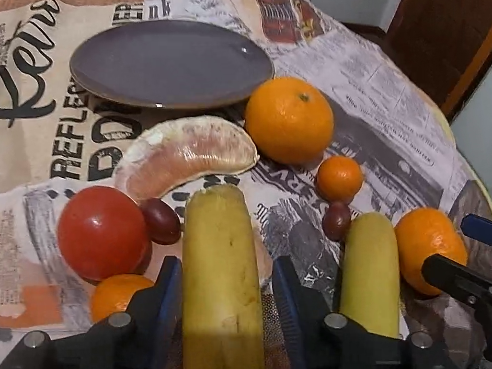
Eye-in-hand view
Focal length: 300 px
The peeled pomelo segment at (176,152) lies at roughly 189 millimeters from the camera.
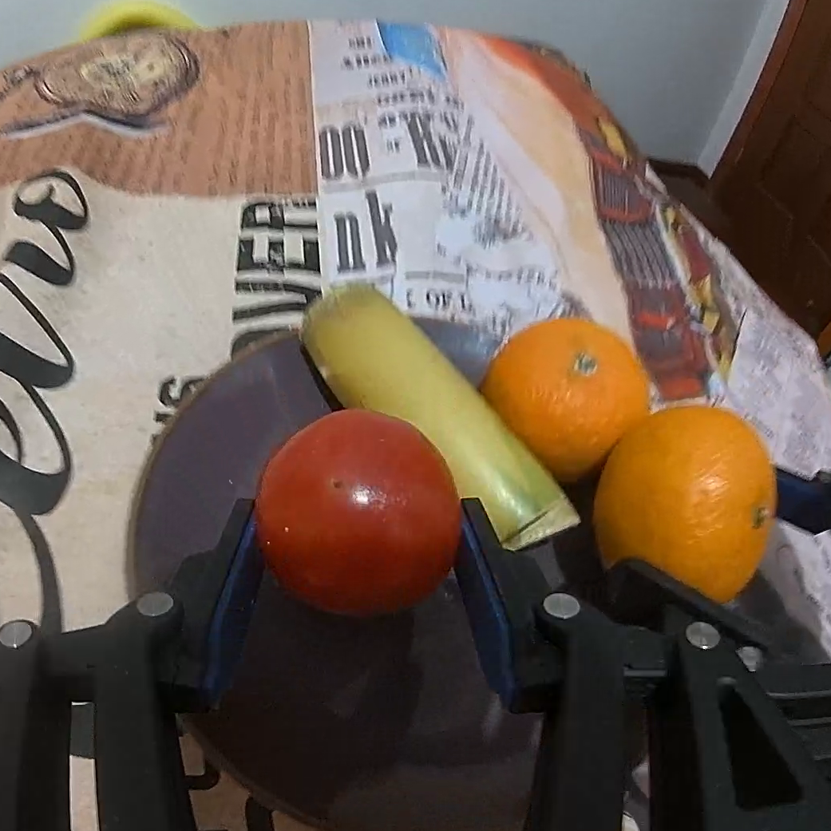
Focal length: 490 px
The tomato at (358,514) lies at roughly 95 millimeters from the camera.
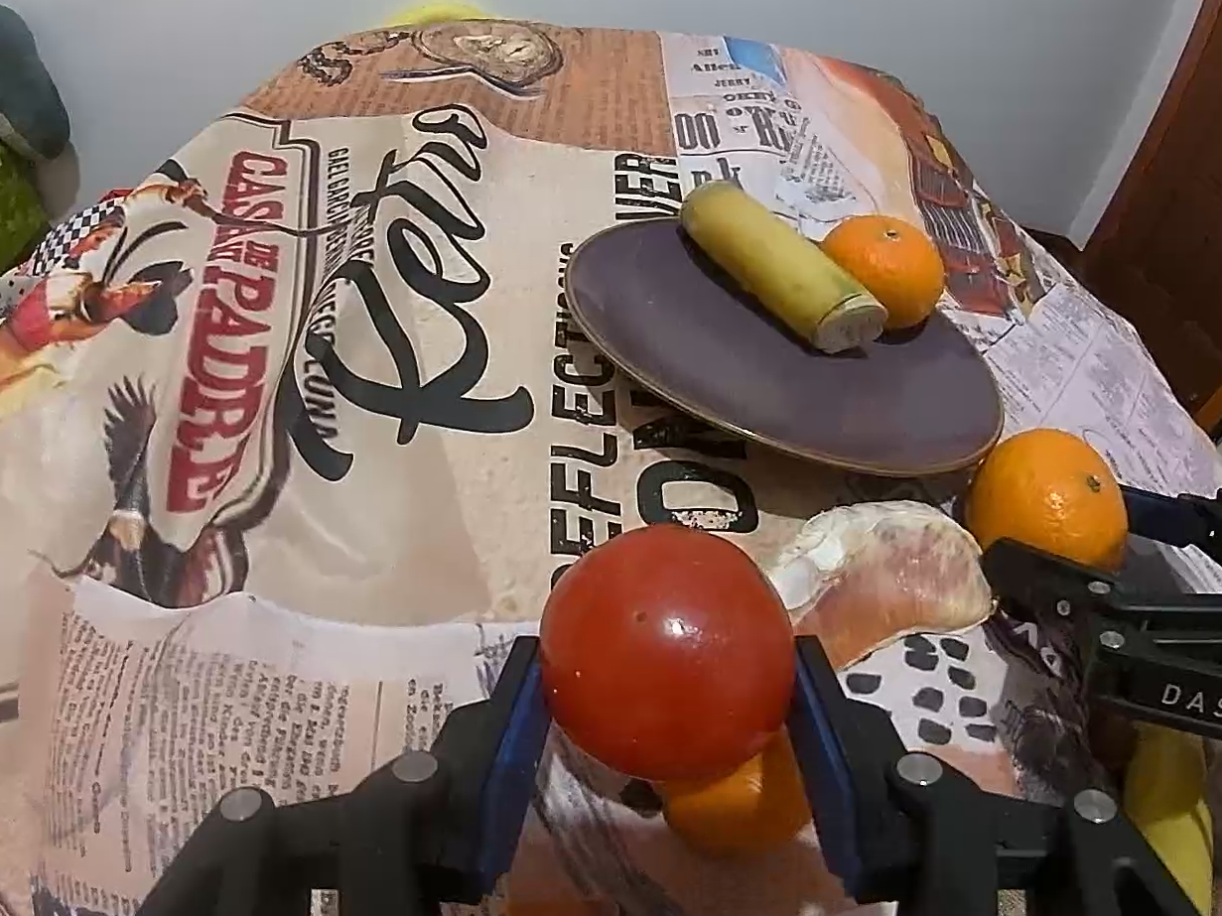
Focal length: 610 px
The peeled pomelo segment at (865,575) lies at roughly 173 millimeters from the camera.
